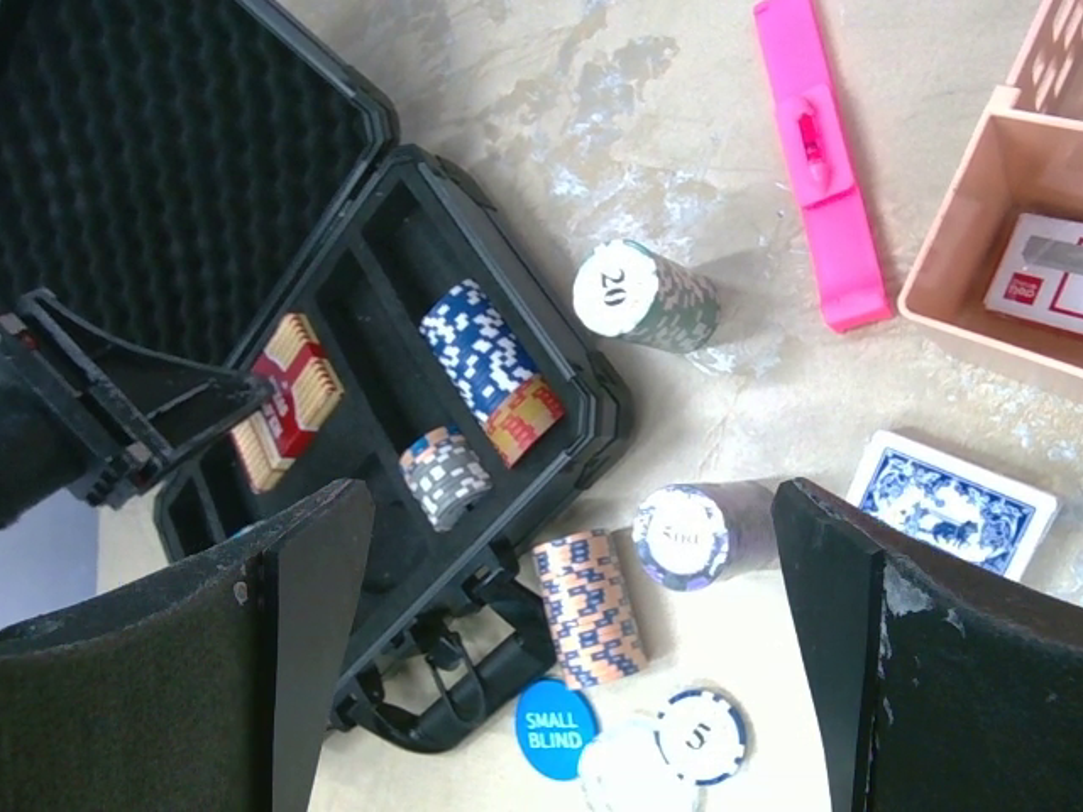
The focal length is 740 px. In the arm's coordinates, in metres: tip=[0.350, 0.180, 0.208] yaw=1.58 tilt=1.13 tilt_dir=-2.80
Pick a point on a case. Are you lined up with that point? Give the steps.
Case: pixel (173, 164)
Spot straight below the gripper: (837, 502)
Gap right in the image ≈ -0.353 m
Gap up in the image ≈ 0.203 m
Image right, in the arm's axes = (cos(yaw), sin(yaw)) = (cos(1.58), sin(1.58)) = (-0.009, 1.000)
Image up, in the arm's axes = (-sin(yaw), cos(yaw)) = (-1.000, -0.009)
Move = gap right × image right + gap up × image up = -0.353 × (-0.009, 1.000) + 0.203 × (-1.000, -0.009) = (-0.200, -0.355) m
New position = tip + move = (0.350, 0.180) + (-0.200, -0.355) = (0.150, -0.175) m
Distance to move = √((-0.200)² + (-0.355)²) = 0.407 m
Lined up (within 0.02 m)? 0.407 ≥ 0.02, so no
